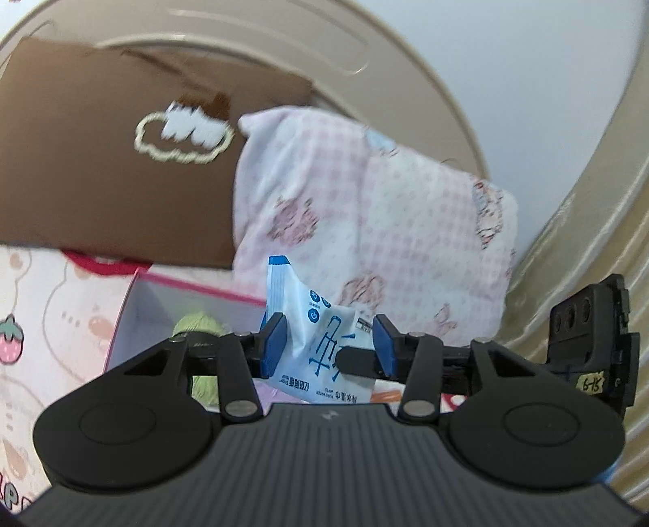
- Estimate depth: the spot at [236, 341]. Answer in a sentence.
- Along the camera's viewing axis, the spot at [236, 341] is 0.10 metres out.
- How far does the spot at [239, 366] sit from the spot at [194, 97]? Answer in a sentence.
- The estimated distance from the spot at [239, 366] to the spot at [194, 97] is 0.45 metres.
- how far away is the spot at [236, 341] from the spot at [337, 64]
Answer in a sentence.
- The direct distance between the spot at [337, 64] and the spot at [236, 341] works out to 0.52 metres.
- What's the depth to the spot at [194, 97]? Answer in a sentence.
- In camera coordinates, the spot at [194, 97] has a depth of 0.39 metres.
